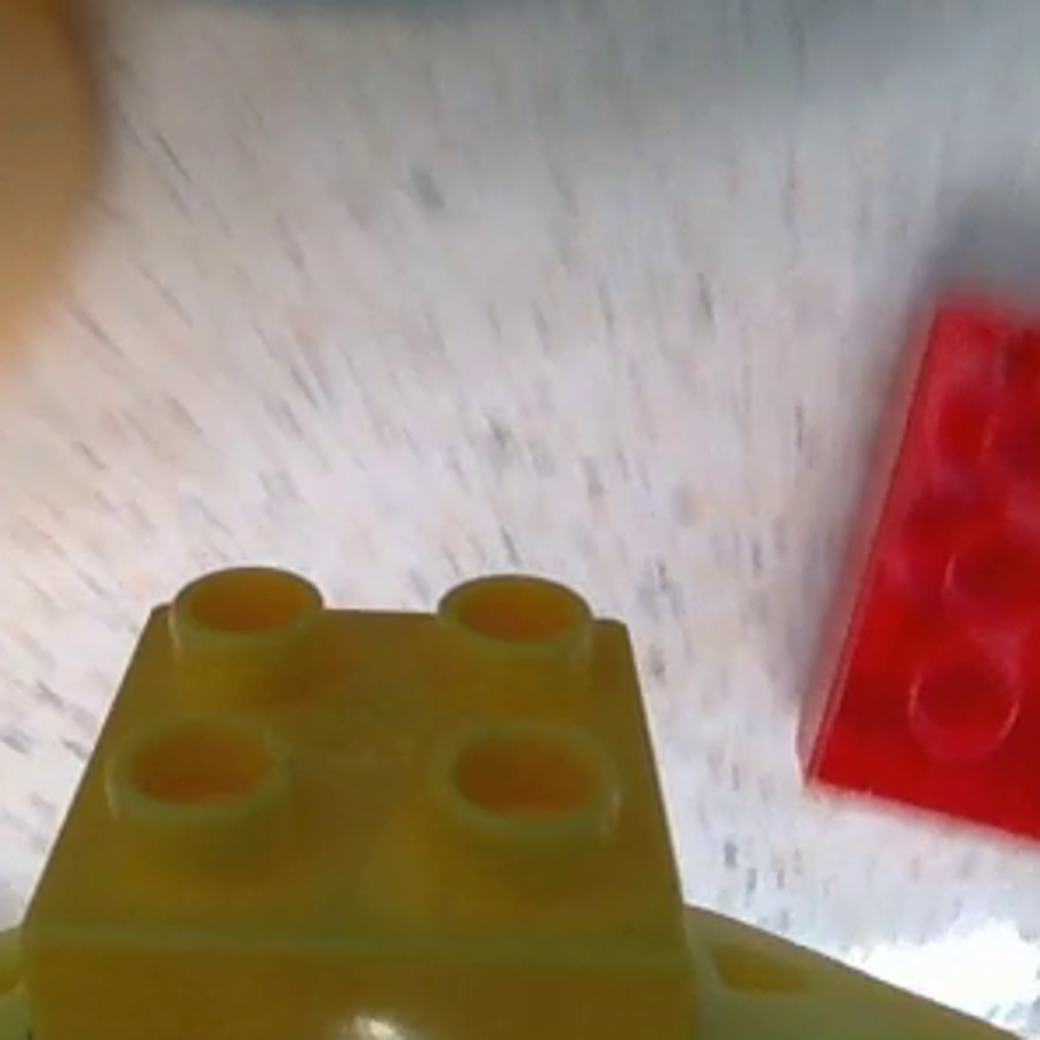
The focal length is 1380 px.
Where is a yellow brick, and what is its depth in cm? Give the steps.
Location: (358, 957)
Edges: (26, 940), (681, 940)
Size in the image = 681 - 26 = 655 px
Real size: about 2.8 cm
Depth = focal length * real size / size in the image = 1380 * 2.8 / 655 = 5.9 cm
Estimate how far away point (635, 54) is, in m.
0.190
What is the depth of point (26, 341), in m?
0.216
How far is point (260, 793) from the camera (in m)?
0.064
